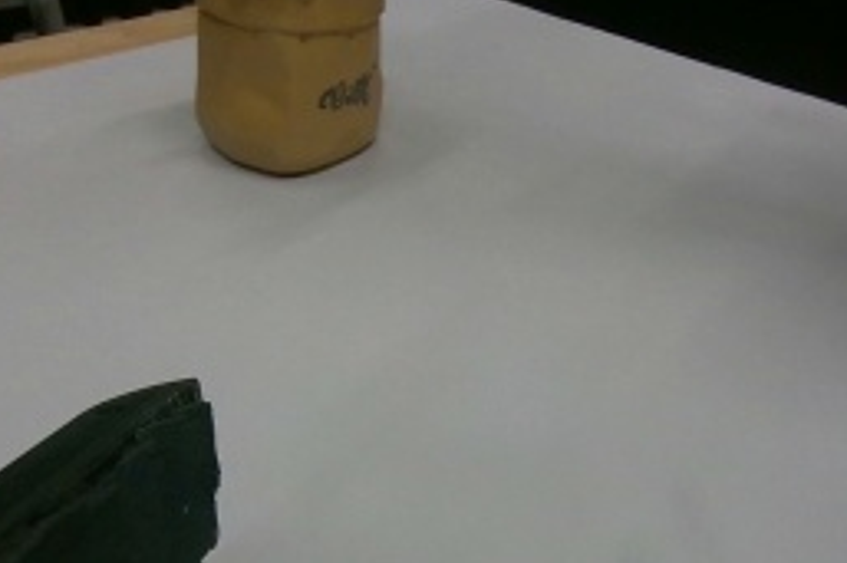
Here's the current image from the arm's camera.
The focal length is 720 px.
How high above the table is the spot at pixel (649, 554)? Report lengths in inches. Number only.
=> 0.0
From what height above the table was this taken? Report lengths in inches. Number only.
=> 6.1
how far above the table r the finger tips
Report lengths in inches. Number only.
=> 3.0
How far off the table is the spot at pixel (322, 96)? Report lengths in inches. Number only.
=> 1.4
